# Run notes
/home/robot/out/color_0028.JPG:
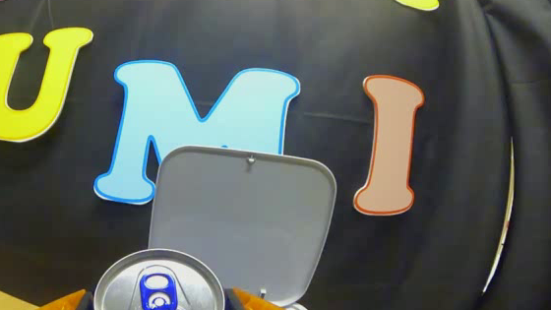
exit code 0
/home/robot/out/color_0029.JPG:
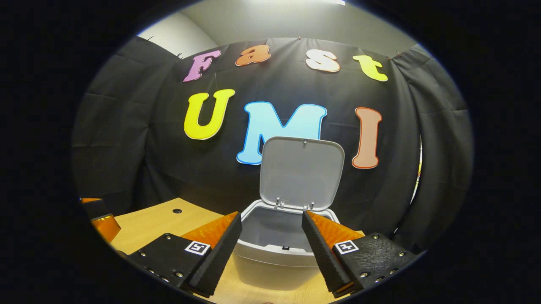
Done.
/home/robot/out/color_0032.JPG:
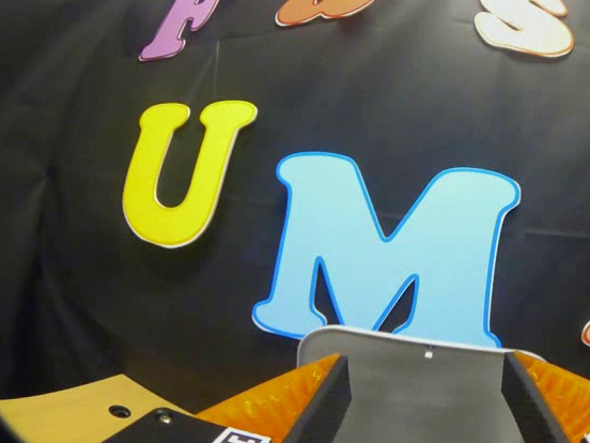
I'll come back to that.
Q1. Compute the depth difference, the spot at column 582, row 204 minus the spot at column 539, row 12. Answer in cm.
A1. -5.9

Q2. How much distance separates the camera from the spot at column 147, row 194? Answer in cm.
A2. 63.2

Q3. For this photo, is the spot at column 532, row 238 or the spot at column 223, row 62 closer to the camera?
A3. spot at column 532, row 238

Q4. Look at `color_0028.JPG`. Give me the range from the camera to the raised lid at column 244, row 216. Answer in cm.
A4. 30.4

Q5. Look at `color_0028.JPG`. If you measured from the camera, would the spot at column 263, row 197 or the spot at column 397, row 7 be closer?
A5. spot at column 263, row 197

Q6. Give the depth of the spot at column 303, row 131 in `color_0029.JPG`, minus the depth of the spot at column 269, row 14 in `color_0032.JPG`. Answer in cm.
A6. -13.2

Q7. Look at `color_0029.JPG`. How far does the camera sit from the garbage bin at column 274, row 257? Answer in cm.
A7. 16.3

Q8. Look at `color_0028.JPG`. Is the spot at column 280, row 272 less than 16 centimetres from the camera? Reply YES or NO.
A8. NO

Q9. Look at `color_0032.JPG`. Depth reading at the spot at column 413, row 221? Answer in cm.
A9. 40.7

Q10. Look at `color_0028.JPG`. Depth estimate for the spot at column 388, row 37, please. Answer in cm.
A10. 61.9

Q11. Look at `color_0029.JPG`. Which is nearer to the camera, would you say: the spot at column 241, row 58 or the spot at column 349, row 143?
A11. spot at column 349, row 143

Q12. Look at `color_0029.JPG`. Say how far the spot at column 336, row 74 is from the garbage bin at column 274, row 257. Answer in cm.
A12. 78.5

